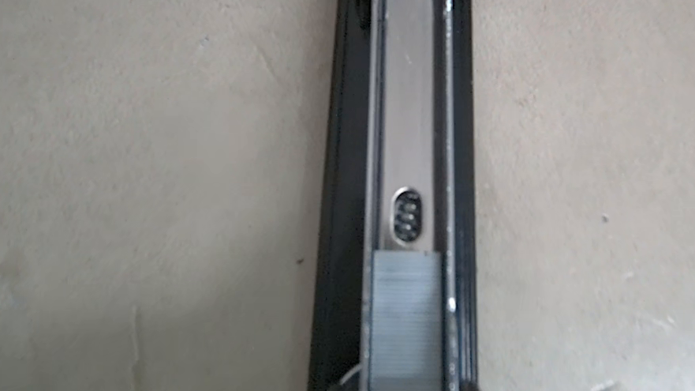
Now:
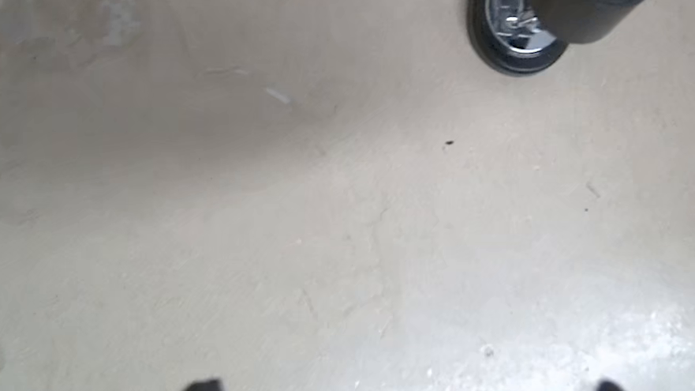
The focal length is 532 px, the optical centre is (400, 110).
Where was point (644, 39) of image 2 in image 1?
out of view
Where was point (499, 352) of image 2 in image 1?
[536, 99]
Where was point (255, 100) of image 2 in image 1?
out of view
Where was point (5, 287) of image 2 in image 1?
out of view
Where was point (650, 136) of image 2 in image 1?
out of view
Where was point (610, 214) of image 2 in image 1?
out of view
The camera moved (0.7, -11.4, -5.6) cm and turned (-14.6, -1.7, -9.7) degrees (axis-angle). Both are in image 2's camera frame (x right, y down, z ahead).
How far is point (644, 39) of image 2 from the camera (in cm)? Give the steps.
Same point in image 1: out of view, so can't triangulate
Depth ≈ 19.5 cm
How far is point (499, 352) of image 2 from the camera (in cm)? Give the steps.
Same point in image 1: (536, 99)
Lens distortion: small, but non-square pixels can throw off triangulation
Depth ≈ 19.2 cm
